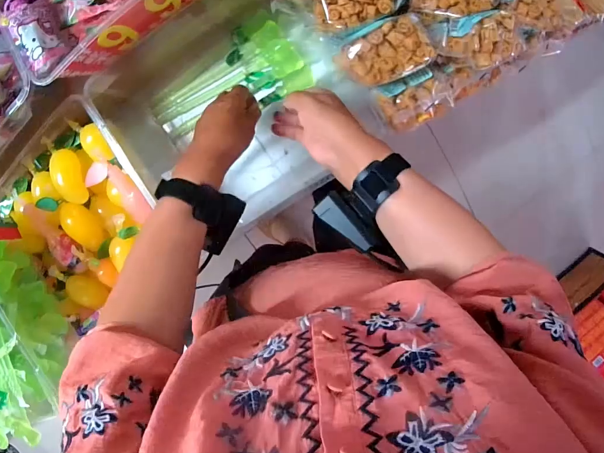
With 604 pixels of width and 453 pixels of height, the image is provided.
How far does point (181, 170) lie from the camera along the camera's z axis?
1.143 ft

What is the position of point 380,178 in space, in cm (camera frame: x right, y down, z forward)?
(7.4, -4.6, 33.4)

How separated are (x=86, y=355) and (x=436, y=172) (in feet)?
4.376

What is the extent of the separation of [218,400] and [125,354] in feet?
0.327

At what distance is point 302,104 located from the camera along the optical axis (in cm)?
37.9

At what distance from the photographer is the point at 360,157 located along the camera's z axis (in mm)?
354

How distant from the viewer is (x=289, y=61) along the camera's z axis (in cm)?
52.1

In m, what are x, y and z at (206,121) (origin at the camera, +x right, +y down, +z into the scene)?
(-0.109, -0.124, 0.396)

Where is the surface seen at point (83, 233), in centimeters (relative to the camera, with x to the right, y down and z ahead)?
(-32.0, 0.3, 45.8)

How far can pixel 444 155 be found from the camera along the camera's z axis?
1.297m

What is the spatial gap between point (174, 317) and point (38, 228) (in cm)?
32.2

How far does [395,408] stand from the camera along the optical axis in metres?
0.165

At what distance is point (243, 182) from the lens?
0.568m

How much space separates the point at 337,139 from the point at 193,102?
0.286m

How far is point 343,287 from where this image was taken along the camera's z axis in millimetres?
341

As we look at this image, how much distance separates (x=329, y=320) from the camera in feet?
0.839
